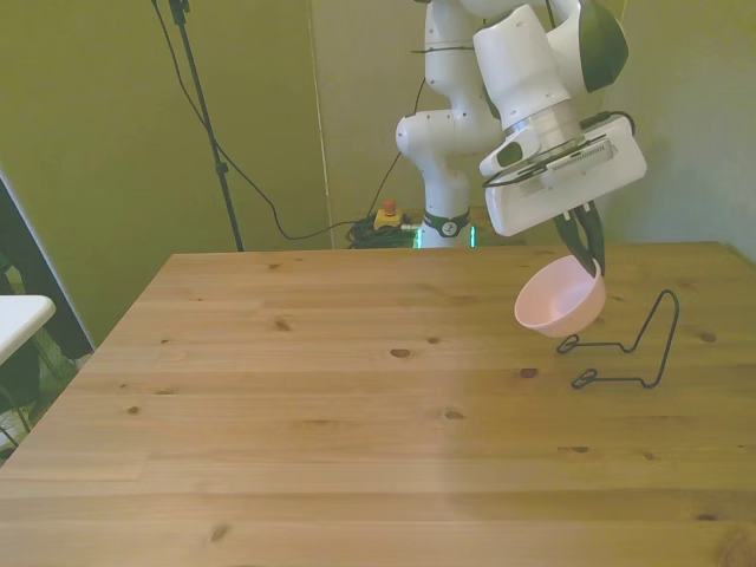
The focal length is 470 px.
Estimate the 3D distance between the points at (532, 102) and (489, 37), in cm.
9.1
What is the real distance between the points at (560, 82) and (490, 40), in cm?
9.6
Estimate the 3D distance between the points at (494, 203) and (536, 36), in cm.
19.4
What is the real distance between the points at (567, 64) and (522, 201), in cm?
18.6
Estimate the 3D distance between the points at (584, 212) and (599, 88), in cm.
17.4
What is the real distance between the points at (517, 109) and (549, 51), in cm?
7.2
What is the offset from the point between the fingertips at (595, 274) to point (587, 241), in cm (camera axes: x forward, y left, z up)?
-1.3, 1.7, 4.2
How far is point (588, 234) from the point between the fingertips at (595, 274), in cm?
5.7
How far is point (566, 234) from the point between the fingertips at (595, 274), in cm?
7.0
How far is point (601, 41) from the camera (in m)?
0.57
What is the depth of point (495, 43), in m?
0.54
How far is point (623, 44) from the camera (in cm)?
58.1
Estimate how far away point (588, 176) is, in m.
0.58
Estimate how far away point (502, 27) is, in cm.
53.8
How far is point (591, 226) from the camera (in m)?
0.59
